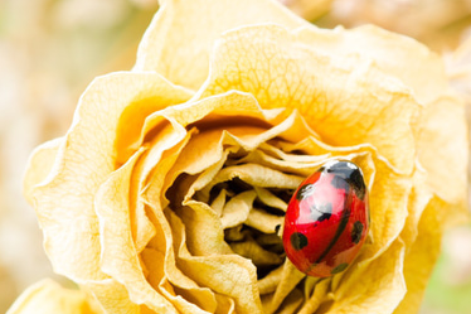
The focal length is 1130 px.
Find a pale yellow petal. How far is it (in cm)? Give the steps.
Pixel: (319, 91)
Opposite edges: (215, 46), (412, 131)
Apparent span = √((412 - 215)² + (131 - 46)²) = 215 px
Actual span ≈ 1.3 cm
Distance = focal length · actual span / apparent span = 1130 · 1.3 / 215 = 6.8 cm
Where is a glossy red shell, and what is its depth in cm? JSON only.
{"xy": [328, 220], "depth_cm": 6.3}
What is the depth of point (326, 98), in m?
0.069
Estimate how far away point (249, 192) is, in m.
0.068
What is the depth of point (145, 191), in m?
0.065
